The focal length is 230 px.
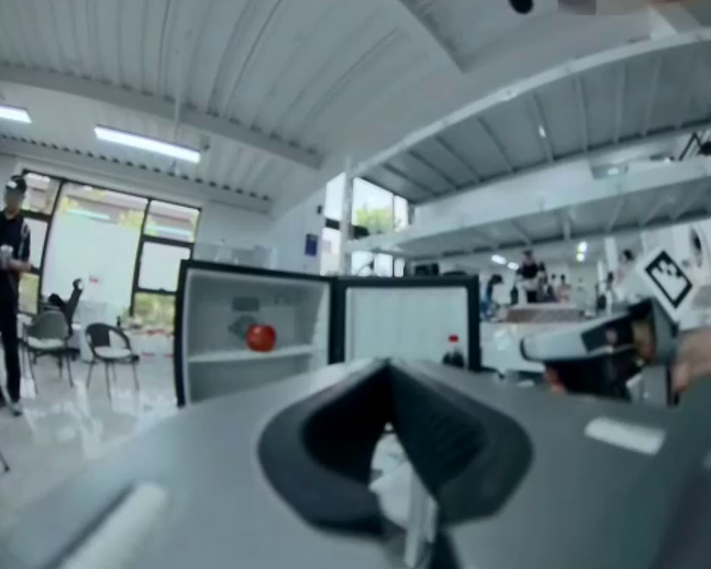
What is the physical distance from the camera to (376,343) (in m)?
0.63

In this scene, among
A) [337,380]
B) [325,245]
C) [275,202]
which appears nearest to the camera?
[337,380]

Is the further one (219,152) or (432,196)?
(219,152)

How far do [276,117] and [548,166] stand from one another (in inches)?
93.26

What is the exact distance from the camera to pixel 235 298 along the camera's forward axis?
0.71m

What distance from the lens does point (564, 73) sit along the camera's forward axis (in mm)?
330

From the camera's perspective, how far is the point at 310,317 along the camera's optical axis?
0.75 metres

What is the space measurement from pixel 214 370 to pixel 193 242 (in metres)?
3.61

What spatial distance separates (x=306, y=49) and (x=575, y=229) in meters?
2.02

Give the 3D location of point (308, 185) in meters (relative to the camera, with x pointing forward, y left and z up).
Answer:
(3.003, 0.685, 1.361)

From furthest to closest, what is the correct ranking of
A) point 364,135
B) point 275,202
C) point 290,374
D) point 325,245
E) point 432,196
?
point 325,245 > point 275,202 > point 364,135 > point 432,196 > point 290,374

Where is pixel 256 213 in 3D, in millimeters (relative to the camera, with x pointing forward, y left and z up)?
(3891, 1808, 1238)

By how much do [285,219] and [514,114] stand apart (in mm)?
4177

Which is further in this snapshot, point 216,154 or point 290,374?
point 216,154

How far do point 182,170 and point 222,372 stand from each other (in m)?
3.68

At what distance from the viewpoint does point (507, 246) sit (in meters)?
1.02

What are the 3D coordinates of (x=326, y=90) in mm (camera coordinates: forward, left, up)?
(1539, 297, 1638)

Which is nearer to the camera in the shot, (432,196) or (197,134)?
(432,196)

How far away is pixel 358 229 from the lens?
4.80m

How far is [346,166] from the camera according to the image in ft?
3.95

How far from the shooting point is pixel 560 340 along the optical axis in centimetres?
14.8

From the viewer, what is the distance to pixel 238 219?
3.69m

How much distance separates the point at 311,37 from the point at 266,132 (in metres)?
1.29
